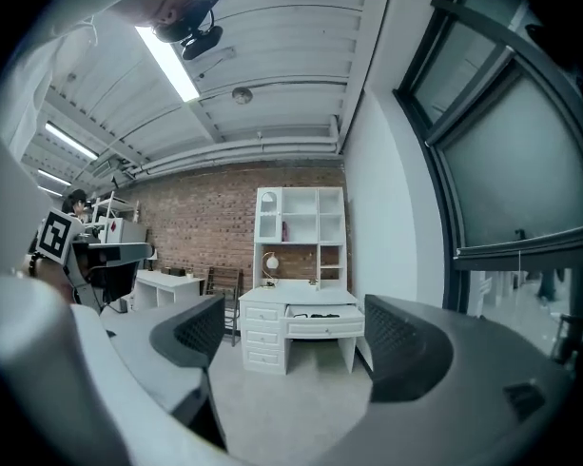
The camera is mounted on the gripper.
- the shelf hutch near (299, 226) or pixel (211, 165) farther away: Pixel (211, 165)
- depth order pixel (238, 339) vs pixel (270, 134) - farther: Pixel (270, 134)
- pixel (273, 164) camera depth: 7 feet
- the shelf hutch near (299, 226) → pixel (211, 165) length: 6 feet
